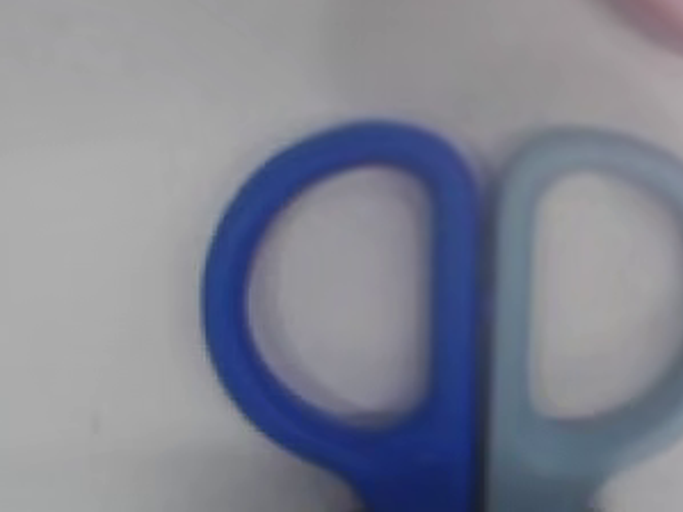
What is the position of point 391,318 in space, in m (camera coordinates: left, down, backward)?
(-0.005, 0.006, -0.107)

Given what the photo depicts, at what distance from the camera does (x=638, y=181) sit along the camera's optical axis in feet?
0.343

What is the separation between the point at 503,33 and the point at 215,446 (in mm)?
50

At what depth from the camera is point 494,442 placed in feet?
0.348

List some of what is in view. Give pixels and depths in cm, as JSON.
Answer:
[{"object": "blue scissors", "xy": [469, 410], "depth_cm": 10.5}]

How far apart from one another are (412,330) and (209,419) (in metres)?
0.024

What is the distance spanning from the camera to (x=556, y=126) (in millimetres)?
106

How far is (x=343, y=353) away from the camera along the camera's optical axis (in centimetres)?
10.9

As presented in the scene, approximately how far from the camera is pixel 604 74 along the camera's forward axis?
0.105 m

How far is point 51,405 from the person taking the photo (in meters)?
0.116

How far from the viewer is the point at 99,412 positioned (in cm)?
11.6

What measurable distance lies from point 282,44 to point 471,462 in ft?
0.142

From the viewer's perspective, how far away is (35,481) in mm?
118

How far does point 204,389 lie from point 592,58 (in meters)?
0.050

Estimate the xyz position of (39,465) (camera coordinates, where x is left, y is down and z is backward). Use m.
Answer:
(0.031, 0.021, -0.118)
